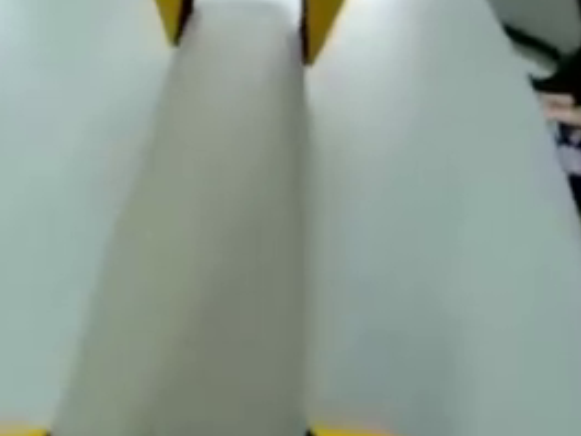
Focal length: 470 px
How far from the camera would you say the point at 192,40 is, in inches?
7.6
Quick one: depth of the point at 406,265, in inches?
6.8
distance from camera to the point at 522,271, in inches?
7.3
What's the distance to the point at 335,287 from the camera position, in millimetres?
161
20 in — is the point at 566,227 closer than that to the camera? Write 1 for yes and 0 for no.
1
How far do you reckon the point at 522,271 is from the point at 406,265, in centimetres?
6.0
